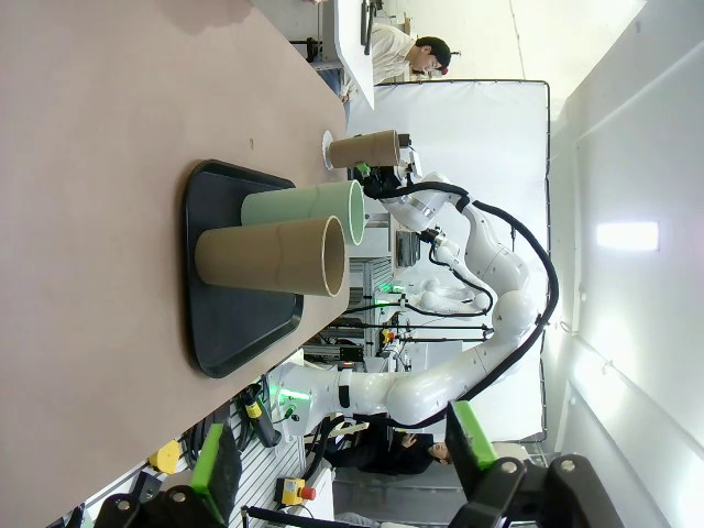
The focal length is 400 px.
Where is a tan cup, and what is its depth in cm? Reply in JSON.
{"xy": [294, 257], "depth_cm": 38.3}
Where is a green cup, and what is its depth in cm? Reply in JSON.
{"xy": [341, 198], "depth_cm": 47.6}
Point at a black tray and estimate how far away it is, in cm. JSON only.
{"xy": [233, 323], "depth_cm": 51.2}
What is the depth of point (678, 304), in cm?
197.9
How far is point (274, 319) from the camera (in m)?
0.638
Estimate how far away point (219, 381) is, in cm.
48.0
